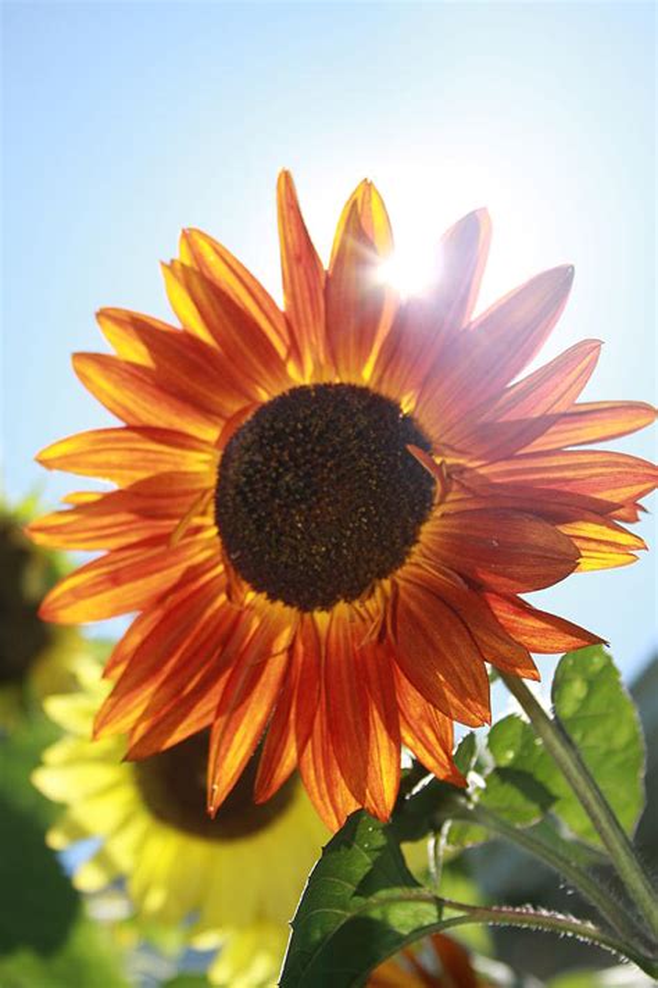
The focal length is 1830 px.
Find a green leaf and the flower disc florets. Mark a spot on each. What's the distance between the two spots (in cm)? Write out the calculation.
Green leaf: at (594, 741), depth ≈ 54.3 cm
Flower disc florets: at (322, 495), depth ≈ 51.2 cm
Offset in the image plane ≈ 10.9 cm
Depth offset = 54.3 − 51.2 = 3.1 cm
Distance = √(offset in the image plane² + depth offset²) = √(10.9² + 3.1²) = 11.3 cm
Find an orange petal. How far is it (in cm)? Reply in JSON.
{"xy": [301, 282], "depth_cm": 50.9}
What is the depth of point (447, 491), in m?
0.501
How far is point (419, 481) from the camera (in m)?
0.512
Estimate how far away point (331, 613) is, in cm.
52.7
